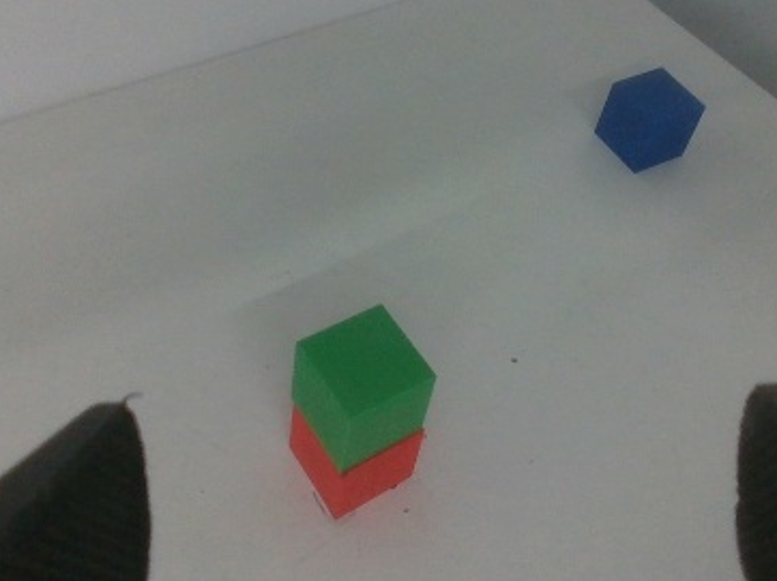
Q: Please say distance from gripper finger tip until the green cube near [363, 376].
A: about 0.336 metres
